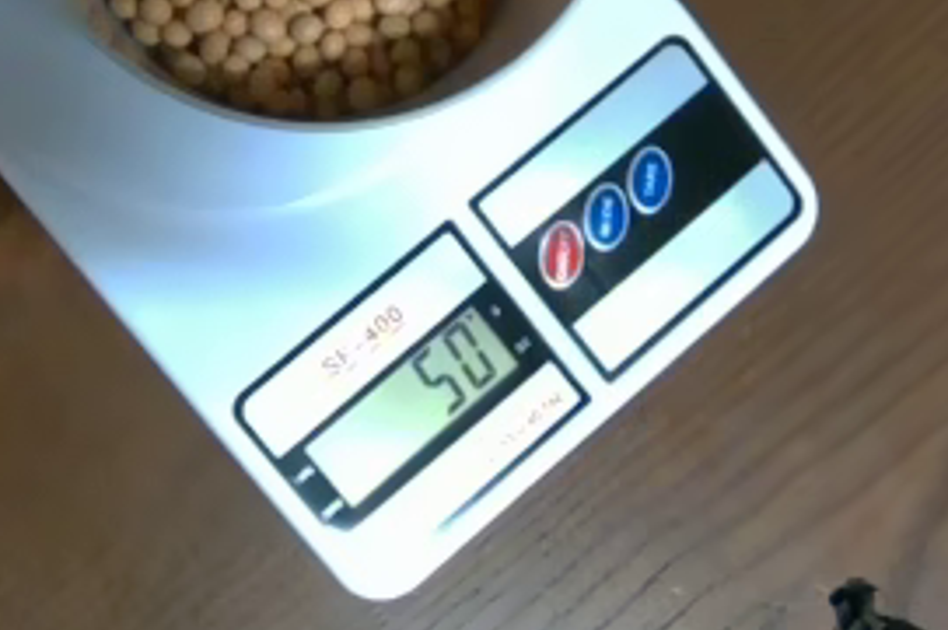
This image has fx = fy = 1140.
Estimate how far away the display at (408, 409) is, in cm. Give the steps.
Actual size ≈ 5.2 cm
Edges: (330, 478), (496, 333)
Size in pixels = sqrt((496 - 330)^2 + (478 - 333)^2) = 220 px
Distance from the camera = focal length * actual size / size in pixels = 1140 * 5.2 / 220 = 26.9 cm
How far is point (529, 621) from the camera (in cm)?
28.0
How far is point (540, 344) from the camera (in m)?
0.270
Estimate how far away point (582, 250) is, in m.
0.272
